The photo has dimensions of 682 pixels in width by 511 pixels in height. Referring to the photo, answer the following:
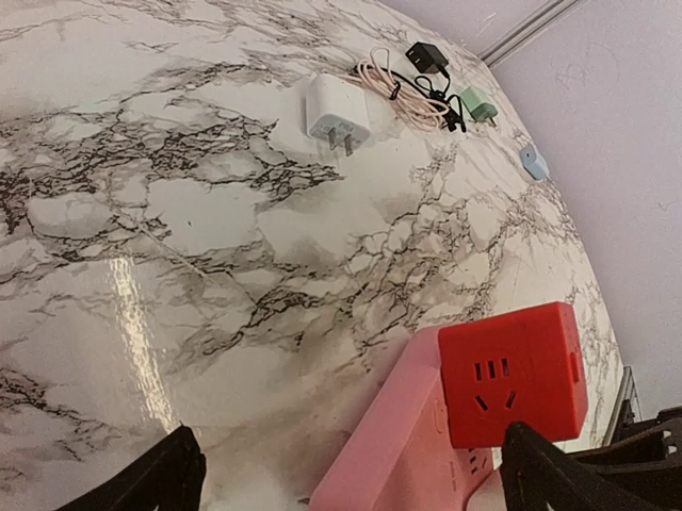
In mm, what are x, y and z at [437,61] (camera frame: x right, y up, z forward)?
(109, 245, 382)

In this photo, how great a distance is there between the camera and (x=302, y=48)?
26.7 cm

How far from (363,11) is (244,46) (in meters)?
0.24

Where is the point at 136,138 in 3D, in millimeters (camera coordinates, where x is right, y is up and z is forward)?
(-107, 63, 154)

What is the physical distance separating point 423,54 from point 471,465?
0.42m

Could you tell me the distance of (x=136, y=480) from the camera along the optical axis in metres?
0.06

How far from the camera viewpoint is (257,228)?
18.0 centimetres

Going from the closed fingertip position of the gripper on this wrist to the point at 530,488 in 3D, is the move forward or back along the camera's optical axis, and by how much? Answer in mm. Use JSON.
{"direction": "back", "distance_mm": 19}

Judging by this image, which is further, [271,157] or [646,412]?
[646,412]

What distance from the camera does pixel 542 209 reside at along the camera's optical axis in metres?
0.48

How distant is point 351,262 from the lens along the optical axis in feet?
0.69

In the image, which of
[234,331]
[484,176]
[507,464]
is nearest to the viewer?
[507,464]

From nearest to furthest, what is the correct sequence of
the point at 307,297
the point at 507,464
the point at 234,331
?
the point at 507,464, the point at 234,331, the point at 307,297

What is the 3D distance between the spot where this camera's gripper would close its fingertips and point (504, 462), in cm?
4.7

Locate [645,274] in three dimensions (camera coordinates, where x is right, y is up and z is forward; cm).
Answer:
(56.6, -2.2, 52.5)

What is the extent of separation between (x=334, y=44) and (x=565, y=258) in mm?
430

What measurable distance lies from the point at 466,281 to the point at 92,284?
0.829 ft

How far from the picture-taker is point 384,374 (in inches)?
7.64

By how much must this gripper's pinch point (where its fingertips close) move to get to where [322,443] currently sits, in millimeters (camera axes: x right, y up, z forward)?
(-13, -33, 64)

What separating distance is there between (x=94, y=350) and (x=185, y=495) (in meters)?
0.07

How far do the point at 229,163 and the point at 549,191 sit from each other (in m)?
0.56

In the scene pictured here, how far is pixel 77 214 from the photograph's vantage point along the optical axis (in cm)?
12.5

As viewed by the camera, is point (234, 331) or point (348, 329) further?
point (348, 329)

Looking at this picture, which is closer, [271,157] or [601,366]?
[271,157]

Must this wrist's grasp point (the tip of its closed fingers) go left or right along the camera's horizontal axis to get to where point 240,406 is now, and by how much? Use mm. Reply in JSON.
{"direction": "left", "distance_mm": 47}

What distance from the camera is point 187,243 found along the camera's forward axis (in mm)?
154

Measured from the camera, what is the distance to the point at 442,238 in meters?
0.28
